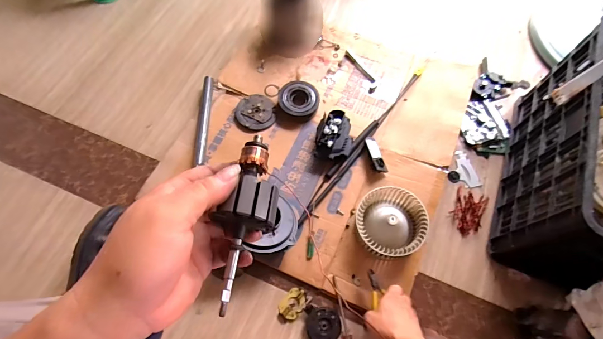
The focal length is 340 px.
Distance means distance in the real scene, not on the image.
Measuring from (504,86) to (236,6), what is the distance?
2.698 ft

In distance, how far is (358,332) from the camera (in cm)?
67.3

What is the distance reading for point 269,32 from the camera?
99.7 cm

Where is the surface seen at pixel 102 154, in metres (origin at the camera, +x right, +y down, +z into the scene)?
(-0.492, -0.038, 0.834)

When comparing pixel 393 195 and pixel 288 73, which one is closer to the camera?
pixel 393 195

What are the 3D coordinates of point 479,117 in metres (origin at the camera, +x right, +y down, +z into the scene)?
(0.469, -0.138, 0.891)

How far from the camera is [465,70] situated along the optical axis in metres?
0.892

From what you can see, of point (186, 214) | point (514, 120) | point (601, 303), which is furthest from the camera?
point (514, 120)

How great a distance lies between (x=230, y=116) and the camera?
871 millimetres

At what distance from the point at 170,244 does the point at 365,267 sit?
58.9cm

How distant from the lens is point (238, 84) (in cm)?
91.3

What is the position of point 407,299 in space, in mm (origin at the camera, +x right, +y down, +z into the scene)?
(195, 240, 622)

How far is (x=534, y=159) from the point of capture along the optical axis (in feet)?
2.402

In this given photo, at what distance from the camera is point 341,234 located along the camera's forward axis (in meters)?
0.748

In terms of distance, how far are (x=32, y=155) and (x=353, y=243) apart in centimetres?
80.8

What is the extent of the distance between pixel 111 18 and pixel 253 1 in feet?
1.432

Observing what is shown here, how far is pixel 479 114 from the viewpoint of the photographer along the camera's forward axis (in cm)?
89.5

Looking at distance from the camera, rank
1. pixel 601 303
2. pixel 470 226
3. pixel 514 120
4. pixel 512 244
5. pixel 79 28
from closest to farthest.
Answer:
pixel 601 303, pixel 512 244, pixel 470 226, pixel 514 120, pixel 79 28

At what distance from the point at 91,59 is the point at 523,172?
3.816 feet

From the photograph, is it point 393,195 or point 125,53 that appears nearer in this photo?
point 393,195

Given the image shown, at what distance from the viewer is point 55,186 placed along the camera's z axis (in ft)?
2.619

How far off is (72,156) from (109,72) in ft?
0.866
